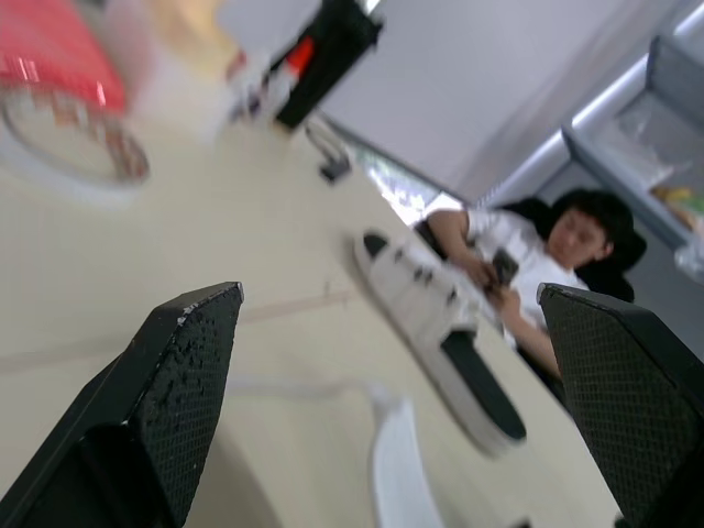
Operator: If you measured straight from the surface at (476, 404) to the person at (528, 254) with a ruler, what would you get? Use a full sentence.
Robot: The 3D distance between the surface at (476, 404) and the person at (528, 254) comes to 0.977 m.
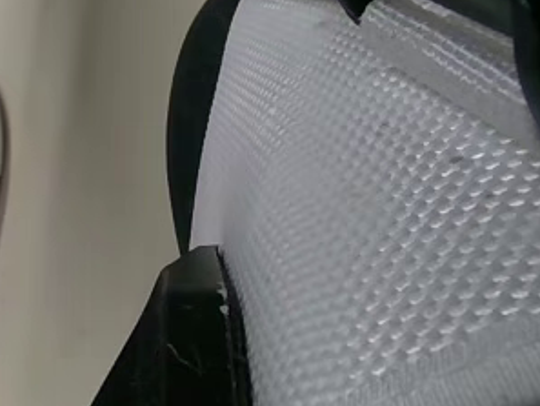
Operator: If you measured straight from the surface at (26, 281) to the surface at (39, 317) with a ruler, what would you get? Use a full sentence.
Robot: The 3D distance between the surface at (26, 281) and the surface at (39, 317) comes to 0.020 m.
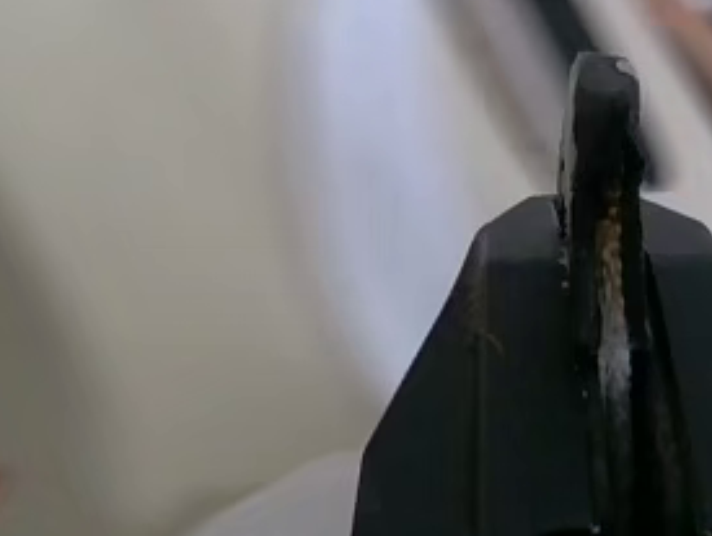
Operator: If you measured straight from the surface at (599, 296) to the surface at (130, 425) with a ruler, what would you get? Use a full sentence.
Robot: The 3D distance between the surface at (599, 296) and the surface at (130, 425) comes to 0.121 m.
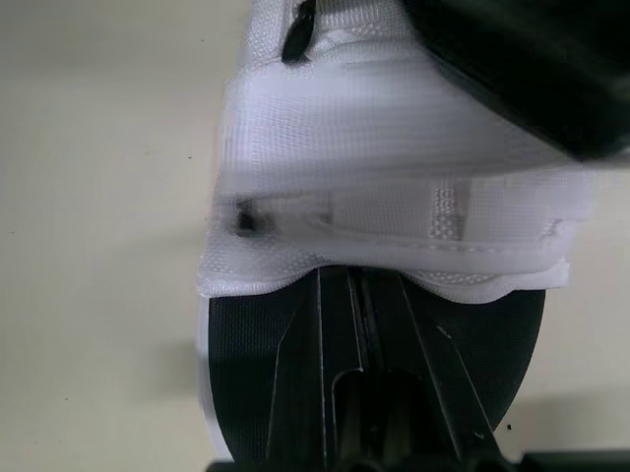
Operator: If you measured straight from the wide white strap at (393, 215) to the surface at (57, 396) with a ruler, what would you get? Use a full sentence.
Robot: The 3D distance between the wide white strap at (393, 215) and the surface at (57, 396) comes to 0.096 m.
